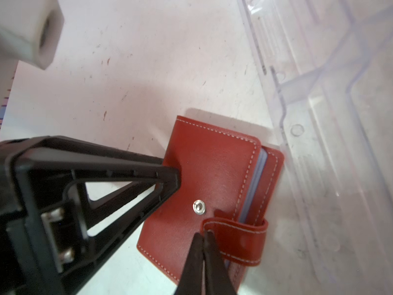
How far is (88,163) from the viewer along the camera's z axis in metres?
0.08

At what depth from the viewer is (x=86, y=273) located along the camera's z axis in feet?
0.27

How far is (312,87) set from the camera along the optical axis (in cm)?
10.0

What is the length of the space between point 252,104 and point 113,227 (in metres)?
0.12

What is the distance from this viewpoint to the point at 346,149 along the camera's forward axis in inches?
3.53

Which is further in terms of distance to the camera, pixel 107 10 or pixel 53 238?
pixel 107 10

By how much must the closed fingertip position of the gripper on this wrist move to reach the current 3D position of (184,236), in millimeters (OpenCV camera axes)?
(-10, 7, 19)

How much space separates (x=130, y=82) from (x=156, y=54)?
0.04 m

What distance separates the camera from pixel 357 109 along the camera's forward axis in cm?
8.9

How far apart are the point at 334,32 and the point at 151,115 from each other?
0.484 ft

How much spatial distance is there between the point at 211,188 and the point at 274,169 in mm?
40

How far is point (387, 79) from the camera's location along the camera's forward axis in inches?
3.34

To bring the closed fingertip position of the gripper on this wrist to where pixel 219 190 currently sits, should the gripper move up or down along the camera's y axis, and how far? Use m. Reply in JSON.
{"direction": "up", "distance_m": 0.025}

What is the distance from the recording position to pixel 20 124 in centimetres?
30.9

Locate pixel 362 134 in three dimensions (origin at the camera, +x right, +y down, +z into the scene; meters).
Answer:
(0.091, -0.007, 0.087)

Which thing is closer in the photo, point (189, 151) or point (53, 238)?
point (53, 238)

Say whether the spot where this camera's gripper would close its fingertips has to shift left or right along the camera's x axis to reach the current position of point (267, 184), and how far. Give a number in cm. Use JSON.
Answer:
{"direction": "right", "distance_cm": 4.0}

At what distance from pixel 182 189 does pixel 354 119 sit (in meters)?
0.11

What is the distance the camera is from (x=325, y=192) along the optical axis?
92mm

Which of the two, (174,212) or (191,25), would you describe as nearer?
(174,212)

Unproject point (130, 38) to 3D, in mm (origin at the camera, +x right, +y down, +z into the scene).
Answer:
(-74, -116, 189)

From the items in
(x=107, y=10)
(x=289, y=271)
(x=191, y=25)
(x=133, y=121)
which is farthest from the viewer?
(x=107, y=10)

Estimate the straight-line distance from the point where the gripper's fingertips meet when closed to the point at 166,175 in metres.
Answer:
0.04

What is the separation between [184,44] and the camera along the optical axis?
152mm

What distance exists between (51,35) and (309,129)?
0.498ft

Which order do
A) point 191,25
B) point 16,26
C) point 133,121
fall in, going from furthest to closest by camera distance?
point 133,121 → point 191,25 → point 16,26

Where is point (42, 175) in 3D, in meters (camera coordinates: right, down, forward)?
(-0.062, 0.011, 0.068)
